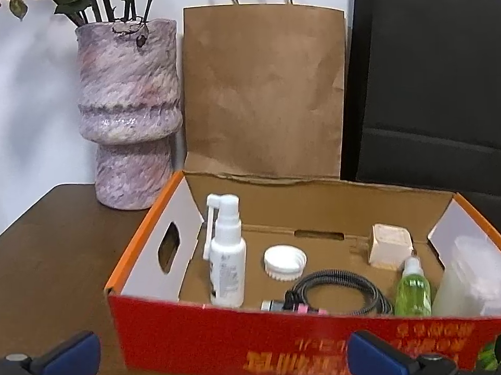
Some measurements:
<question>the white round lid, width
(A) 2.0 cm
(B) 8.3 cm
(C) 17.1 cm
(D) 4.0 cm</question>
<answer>D</answer>
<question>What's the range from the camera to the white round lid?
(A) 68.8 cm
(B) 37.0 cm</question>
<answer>B</answer>
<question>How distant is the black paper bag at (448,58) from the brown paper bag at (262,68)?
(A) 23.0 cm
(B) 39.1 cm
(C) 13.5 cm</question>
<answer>A</answer>
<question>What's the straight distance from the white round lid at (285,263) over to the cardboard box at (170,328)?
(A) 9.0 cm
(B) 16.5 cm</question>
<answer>B</answer>
